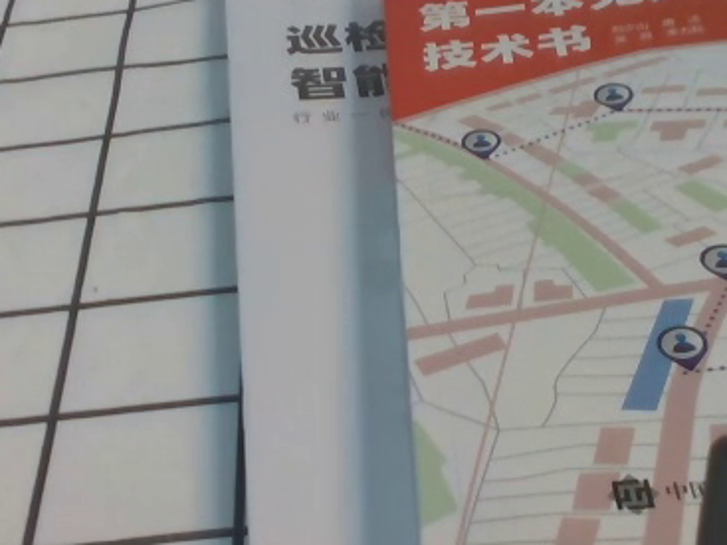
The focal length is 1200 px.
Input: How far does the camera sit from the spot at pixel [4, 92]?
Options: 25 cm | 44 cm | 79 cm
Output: 44 cm
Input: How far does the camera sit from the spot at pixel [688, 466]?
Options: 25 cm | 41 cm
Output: 25 cm
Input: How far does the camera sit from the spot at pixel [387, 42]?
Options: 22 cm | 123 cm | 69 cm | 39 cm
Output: 39 cm
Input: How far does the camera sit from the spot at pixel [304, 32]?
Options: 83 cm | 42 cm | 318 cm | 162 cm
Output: 42 cm
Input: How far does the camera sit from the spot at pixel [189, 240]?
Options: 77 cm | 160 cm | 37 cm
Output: 37 cm
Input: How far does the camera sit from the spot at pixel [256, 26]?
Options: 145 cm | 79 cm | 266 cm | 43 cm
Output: 43 cm
